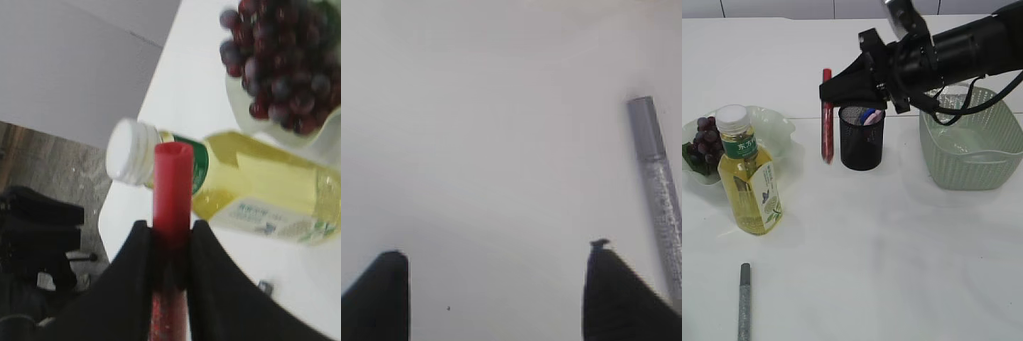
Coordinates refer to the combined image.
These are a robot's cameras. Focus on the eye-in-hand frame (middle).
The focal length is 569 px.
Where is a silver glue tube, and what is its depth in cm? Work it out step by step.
Location: (668, 213)
Edge pixels: (651, 220), (680, 213)
Apparent span = √((680 - 651)² + (220 - 213)²) = 30 px
True span ≈ 1.5 cm
Distance = focal length · true span / apparent span = 569 · 1.5 / 30 = 28.4 cm
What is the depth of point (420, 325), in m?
0.267
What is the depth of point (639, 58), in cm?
29.5
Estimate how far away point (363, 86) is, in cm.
26.2
